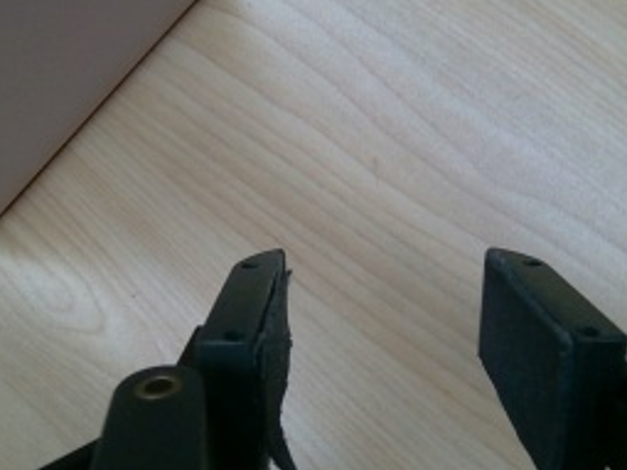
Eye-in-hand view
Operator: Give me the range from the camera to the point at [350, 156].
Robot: 184 mm.
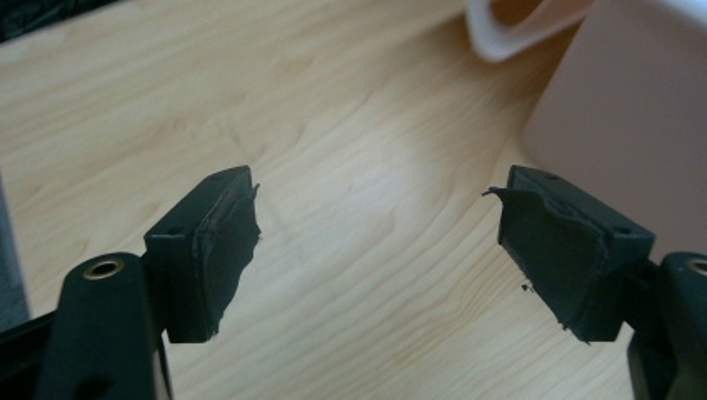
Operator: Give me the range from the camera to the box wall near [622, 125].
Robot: 188 mm.
